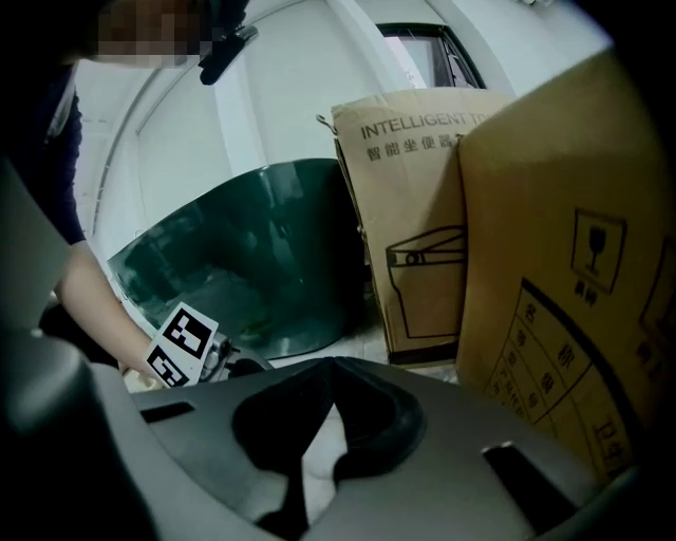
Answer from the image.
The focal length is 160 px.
distance camera to point (209, 198) - 250 millimetres
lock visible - no
the bathtub @ (244, 264) compared to point (453, 319), nearer - point (453, 319)
